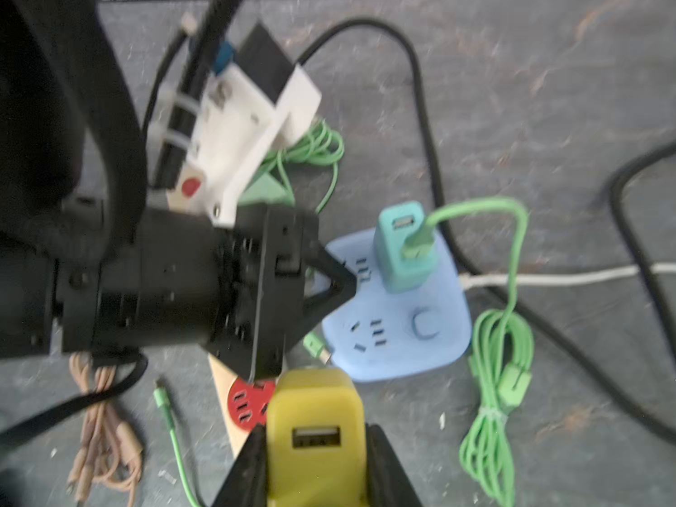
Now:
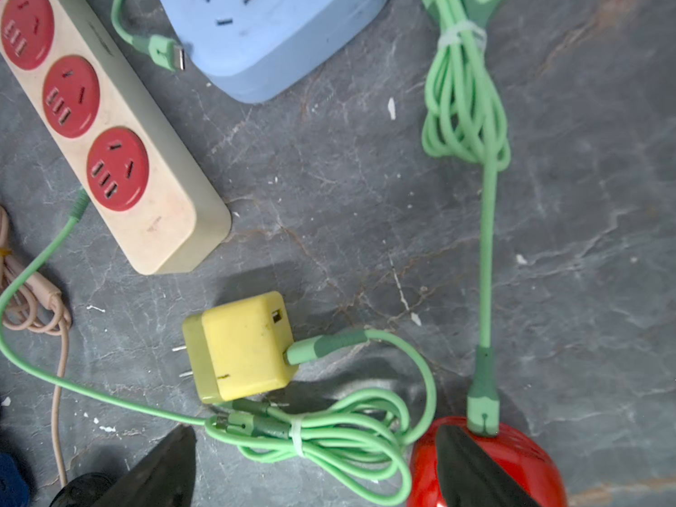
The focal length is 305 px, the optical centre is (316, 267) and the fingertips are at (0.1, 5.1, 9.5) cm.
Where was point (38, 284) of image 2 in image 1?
[127, 439]
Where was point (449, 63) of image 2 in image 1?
[485, 425]
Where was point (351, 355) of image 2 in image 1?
out of view
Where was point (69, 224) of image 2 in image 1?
[163, 393]
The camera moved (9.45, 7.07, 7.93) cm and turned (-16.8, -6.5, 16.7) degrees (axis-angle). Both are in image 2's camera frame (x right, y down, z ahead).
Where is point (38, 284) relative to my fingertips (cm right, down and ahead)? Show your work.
Same point in image 1: (127, 439)
Lens distortion: small
Corrected for the turn = (127, 439) rotated by (16.8, 6.5, -16.7) degrees = (226, 364)
Disparity in x = 226 - 38 = 188 px
Pixels from centre = 226 - 316 = -90 px
Depth = (focal length · move right - pixels from centre · move ahead) / disparity = (305 · 9.45 - (-90) · 7.93) / 188 = (2882.25 - (-713.7)) / 188 = 3595.95 / 188 = 19.1 cm
Right of the camera = (x - centre x) · depth / focal length = (38 - 316) · 19.1 / 305 = -17.4 cm
Down from the camera = (y - centre y) · depth / focal length = (284 - 267) · 19.1 / 305 = 1.1 cm
Offset = (right, down, depth) - fingertips = (-17.4, 1.1, 19.1) - (0.1, 5.1, 9.5) = (-17.5, -4.0, 9.6) cm
Would closing now pinch that exact spot? no
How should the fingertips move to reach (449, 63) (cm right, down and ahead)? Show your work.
Same point in image 1: (485, 425)
Lens distortion: small, but non-square pixels can throw off triangulation
Depth ≈ 11.5 cm
Right of the camera ≈ 5.1 cm
Down from the camera ≈ -7.2 cm
Offset = (right, down, depth) - fingertips = (5.1, -7.2, 11.5) - (0.1, 5.1, 9.5) = (5.0, -12.3, 2.0) cm
Would closing now pinch that exact spot? no
